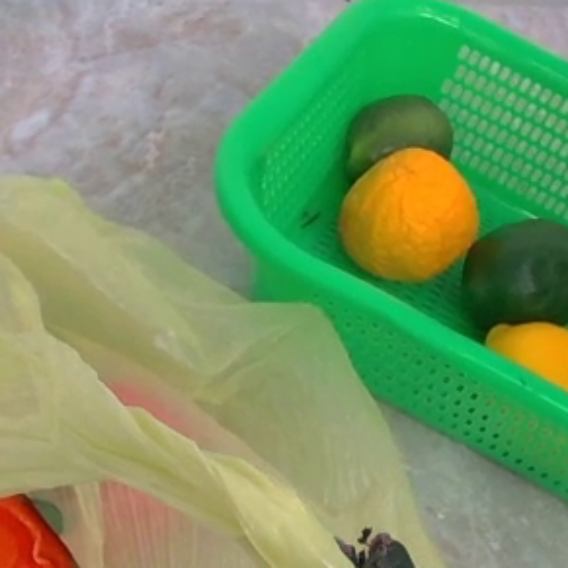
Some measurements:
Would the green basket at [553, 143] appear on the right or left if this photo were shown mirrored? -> Left.
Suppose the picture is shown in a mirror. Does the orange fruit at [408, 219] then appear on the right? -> No.
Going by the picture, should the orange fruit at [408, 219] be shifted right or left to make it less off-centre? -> Left.
